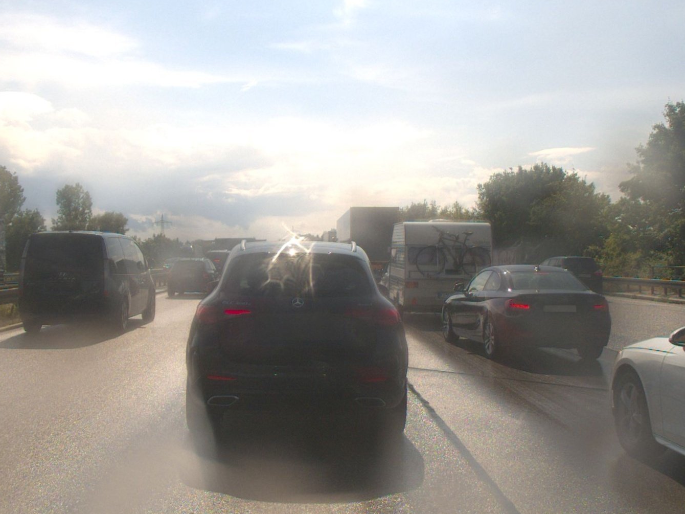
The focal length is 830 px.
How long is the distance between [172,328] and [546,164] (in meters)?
54.4

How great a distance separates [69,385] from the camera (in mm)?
9761

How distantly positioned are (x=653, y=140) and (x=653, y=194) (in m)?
2.42

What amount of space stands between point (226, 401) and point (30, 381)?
192 inches

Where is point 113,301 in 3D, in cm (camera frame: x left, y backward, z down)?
(431, -1534, 80)

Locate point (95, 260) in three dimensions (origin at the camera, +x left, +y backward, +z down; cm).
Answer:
(464, -1531, 6)

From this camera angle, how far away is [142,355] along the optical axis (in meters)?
13.0

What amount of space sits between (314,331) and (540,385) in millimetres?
4850

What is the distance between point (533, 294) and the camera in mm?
12557

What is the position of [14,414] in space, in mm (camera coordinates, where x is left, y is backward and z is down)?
(3154, -7790, 1441)

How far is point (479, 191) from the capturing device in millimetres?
72510

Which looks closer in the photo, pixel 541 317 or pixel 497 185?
pixel 541 317

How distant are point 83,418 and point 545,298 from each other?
23.6ft

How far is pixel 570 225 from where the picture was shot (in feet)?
192

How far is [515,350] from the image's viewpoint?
41.8 ft

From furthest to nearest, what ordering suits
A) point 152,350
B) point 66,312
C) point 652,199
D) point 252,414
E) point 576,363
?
point 652,199 → point 66,312 → point 152,350 → point 576,363 → point 252,414

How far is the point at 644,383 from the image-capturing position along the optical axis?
6.61 metres

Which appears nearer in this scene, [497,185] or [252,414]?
[252,414]

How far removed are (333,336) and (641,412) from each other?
2.58m

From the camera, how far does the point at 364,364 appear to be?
20.5ft

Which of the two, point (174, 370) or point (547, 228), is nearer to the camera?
point (174, 370)

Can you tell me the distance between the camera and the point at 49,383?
9.94 metres

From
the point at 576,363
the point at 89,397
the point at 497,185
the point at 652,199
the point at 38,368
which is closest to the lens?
the point at 89,397
